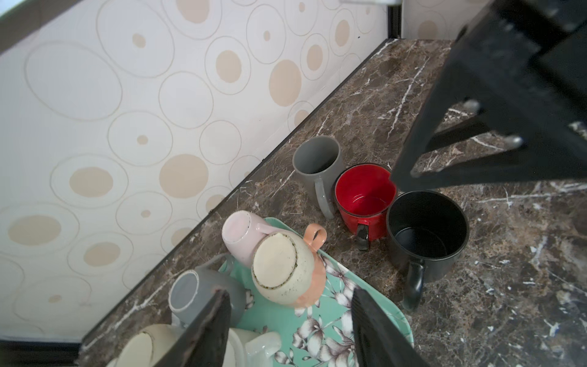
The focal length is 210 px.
In a Ken Burns effect going from the grey mug at (319, 163) to the black mug at (426, 219), does the view drift right or left? Return JSON.
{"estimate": "right"}
Suppose a robot drags the black mug at (426, 219) a little to the right. Relative to the image, is that away from the centre or toward the centre? Return JSON.
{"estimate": "away from the centre"}
At a constant speed, which of the close peach mug at (288, 272) or the grey mug at (319, 163) would the camera reach sooner if heading straight for it? Return JSON.
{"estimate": "the close peach mug"}
